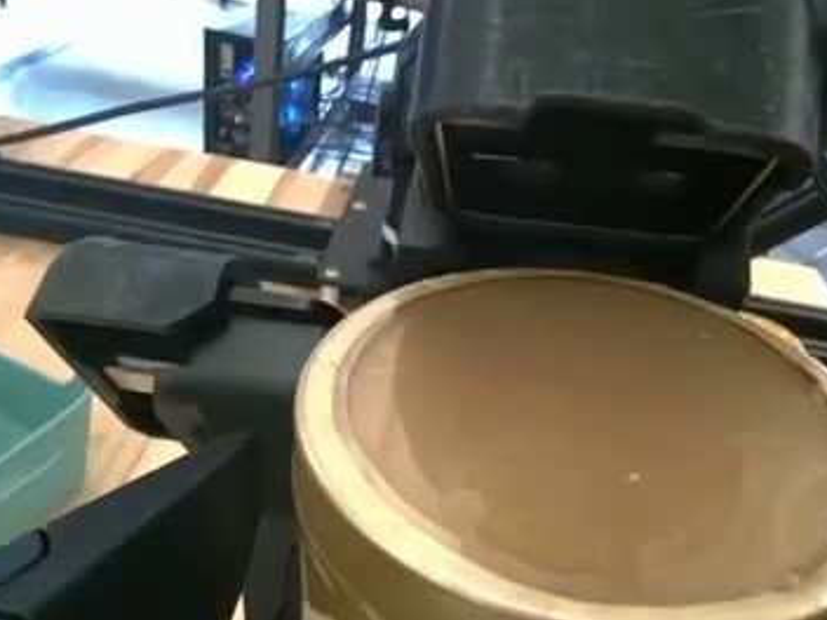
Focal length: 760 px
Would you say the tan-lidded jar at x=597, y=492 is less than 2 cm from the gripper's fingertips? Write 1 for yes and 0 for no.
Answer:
0
